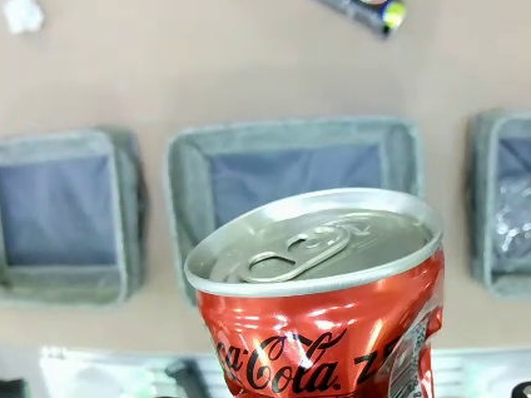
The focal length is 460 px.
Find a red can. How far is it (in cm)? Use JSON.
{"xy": [324, 353], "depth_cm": 9.8}
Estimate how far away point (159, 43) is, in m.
0.533
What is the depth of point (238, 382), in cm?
10.7
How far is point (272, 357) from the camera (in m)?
0.100
